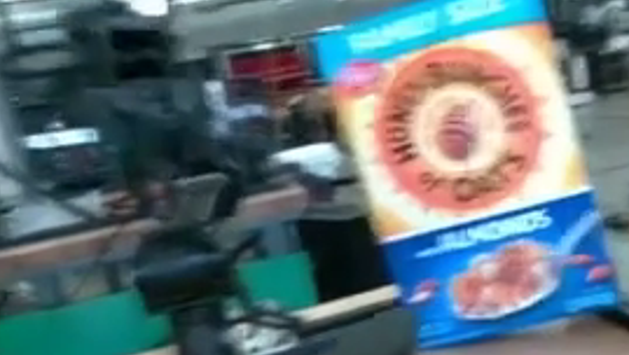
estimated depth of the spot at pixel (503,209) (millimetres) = 677
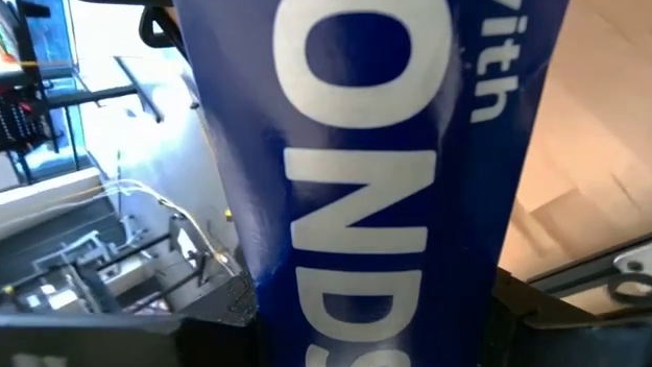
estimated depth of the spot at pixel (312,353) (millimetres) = 66
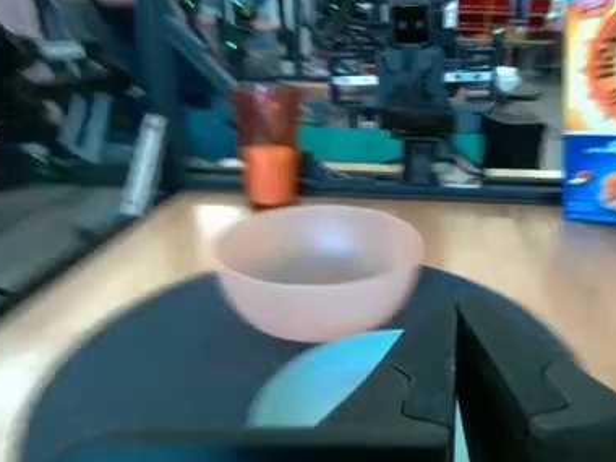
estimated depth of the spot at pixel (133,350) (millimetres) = 427
